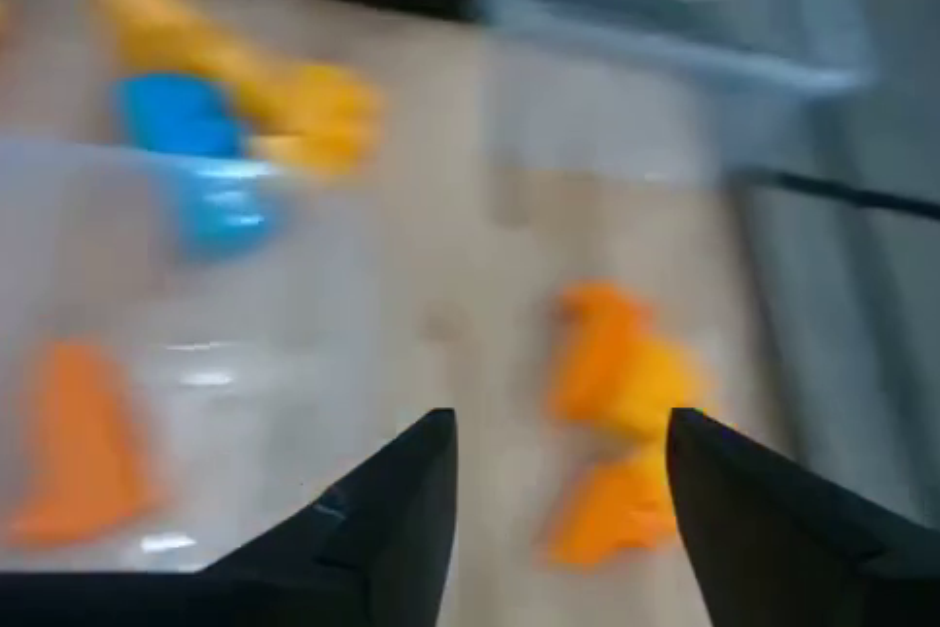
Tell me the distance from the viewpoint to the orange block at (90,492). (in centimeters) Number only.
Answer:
30.2
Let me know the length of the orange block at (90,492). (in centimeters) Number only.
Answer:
10.0
